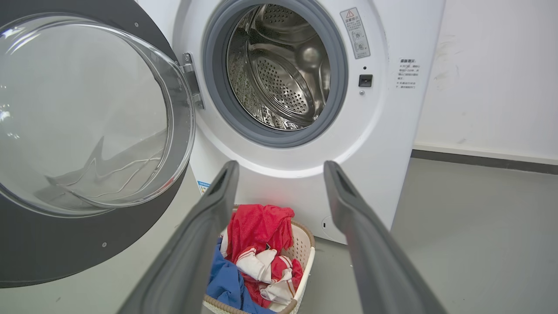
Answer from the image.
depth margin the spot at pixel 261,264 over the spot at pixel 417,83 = 15.1 cm
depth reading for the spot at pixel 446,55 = 77.4 cm
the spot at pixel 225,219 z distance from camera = 8.8 cm
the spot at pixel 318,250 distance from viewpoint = 64.2 cm
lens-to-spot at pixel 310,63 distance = 78.3 cm
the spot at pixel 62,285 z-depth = 60.5 cm
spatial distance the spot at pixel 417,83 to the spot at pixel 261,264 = 48.3 cm
